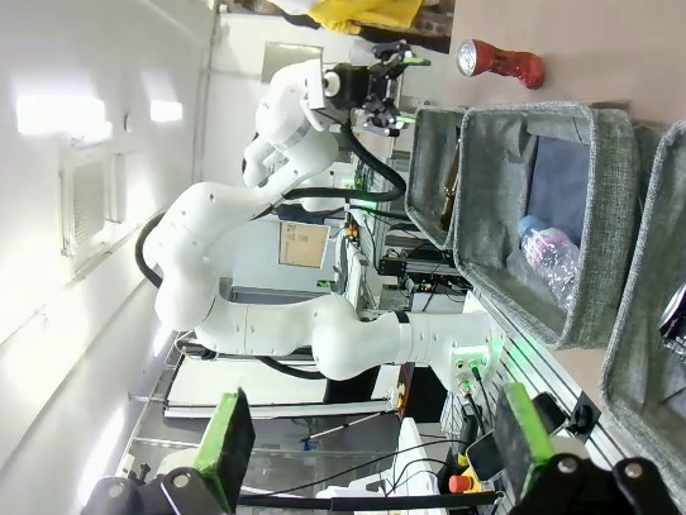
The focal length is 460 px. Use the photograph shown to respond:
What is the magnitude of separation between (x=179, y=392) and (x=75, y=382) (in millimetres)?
1145

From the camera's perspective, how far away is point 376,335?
97.7 centimetres

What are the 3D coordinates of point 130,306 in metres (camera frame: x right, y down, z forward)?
(-1.823, 0.407, 3.630)

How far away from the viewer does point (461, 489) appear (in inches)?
33.42

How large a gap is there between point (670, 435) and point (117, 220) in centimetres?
356.5

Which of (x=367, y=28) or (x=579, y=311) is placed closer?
(x=579, y=311)

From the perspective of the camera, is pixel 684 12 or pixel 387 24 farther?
pixel 387 24

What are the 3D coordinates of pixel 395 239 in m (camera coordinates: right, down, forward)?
(0.323, -0.111, 2.811)

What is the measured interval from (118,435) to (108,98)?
102.12 inches

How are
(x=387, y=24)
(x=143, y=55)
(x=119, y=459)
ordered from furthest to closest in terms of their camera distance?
(x=143, y=55) > (x=119, y=459) > (x=387, y=24)

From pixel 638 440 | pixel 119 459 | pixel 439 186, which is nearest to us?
pixel 638 440

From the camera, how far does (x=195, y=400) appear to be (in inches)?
138.98

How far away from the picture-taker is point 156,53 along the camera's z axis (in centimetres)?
371.5

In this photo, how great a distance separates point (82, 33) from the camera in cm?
238.6

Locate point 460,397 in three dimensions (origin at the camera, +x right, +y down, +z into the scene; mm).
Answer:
(276, 332, 1023)

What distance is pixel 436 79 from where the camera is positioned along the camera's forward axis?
88.40 inches

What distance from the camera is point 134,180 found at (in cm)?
360.1

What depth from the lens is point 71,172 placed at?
250.0 cm

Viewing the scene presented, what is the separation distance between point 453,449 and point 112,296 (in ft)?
9.685

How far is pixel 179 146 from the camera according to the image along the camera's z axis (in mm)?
4718

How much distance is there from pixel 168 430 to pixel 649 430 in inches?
146.81

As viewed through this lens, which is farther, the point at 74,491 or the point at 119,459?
the point at 119,459

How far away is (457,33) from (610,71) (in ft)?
1.927
